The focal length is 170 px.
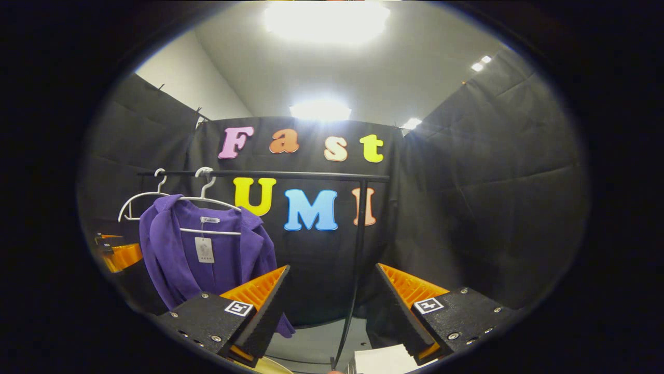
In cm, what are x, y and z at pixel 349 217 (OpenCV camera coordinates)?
(11.7, 21.5, 115.7)

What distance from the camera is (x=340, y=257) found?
3.608 feet

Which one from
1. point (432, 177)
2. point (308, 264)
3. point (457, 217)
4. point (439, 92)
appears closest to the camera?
point (457, 217)

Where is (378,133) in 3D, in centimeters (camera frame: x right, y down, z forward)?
(40.3, -58.4, 136.8)

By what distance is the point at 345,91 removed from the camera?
8.478ft

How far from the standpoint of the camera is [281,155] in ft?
3.927

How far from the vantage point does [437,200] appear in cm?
76.2

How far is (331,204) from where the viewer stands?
3.789ft

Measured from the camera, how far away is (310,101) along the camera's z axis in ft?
9.589

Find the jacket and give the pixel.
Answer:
(177, 254)

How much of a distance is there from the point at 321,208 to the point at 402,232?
0.585 meters

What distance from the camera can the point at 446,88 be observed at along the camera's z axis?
1889mm

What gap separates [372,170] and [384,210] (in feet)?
1.180

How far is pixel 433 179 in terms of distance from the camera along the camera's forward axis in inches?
32.53

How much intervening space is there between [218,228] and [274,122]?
119.3cm

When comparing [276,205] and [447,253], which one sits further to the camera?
[276,205]

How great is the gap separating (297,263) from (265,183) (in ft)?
2.236
